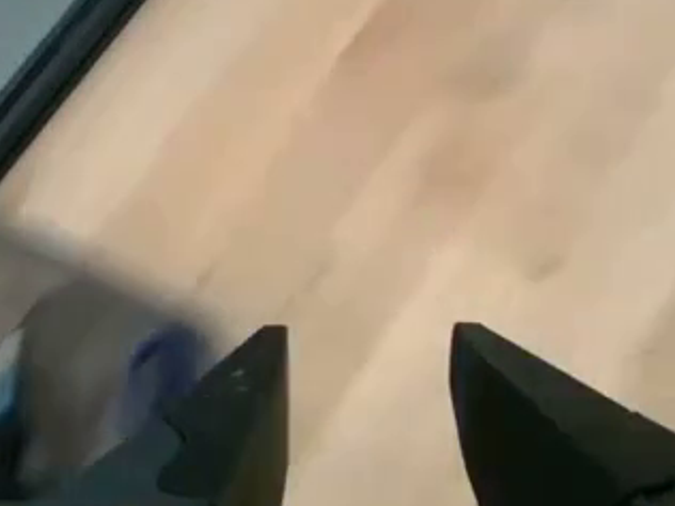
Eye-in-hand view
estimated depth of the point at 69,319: 12.7 inches
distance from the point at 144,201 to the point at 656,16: 10.4 inches
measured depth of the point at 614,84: 13.0 inches
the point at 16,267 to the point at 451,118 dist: 8.8 inches
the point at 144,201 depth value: 13.2 inches
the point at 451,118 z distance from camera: 13.1 inches
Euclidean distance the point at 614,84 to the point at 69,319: 11.0 inches
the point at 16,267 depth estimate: 13.1 inches
